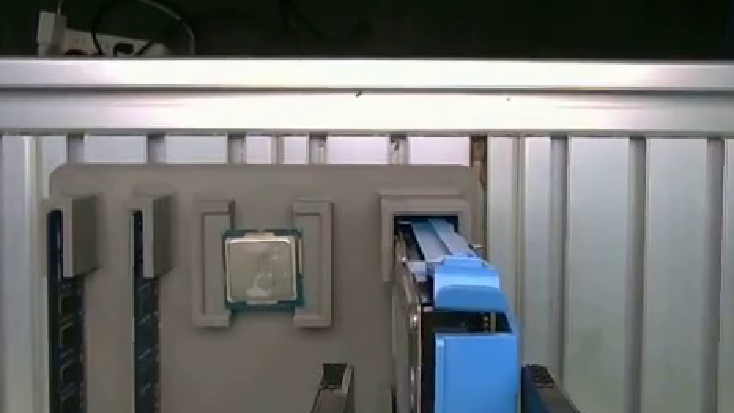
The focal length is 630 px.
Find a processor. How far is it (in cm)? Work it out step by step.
Location: (263, 270)
Edge pixels: (261, 231), (263, 308)
Size in the image = √((263 − 261)² + (308 − 231)²) = 77 px
Actual size ≈ 3.6 cm
Distance from the camera = focal length × actual size / size in the image = 630 × 3.6 / 77 = 29.5 cm
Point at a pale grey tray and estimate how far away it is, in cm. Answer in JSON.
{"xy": [342, 196], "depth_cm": 29.9}
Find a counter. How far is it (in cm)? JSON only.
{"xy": [687, 284], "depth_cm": 31.3}
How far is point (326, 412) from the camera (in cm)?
12.4
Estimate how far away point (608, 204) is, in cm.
31.1
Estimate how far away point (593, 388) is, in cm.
31.3
